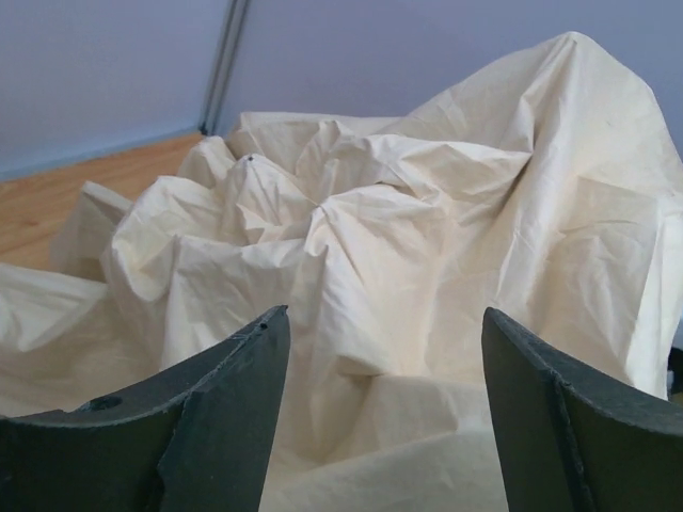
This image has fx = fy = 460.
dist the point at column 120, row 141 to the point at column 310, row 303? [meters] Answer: 0.785 meters
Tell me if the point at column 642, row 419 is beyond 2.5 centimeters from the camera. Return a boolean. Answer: true
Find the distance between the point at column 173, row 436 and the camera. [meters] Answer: About 0.072 meters from the camera.
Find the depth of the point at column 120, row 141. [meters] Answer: 0.880 meters from the camera.
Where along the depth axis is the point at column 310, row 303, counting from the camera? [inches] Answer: Looks like 9.3 inches.
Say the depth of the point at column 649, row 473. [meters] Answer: 0.051 meters from the camera.
